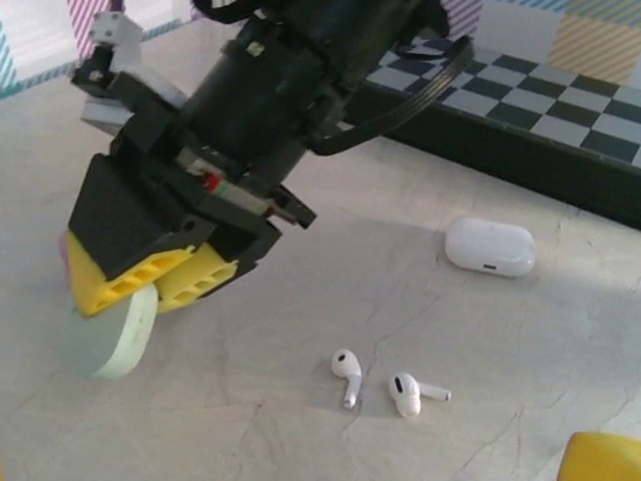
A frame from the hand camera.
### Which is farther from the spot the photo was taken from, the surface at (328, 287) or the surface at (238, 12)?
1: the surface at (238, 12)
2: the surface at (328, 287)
2

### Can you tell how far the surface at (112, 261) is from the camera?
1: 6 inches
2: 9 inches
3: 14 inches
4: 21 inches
2

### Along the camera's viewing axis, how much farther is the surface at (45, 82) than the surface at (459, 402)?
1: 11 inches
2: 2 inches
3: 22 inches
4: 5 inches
1

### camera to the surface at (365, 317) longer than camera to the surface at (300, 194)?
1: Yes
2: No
2

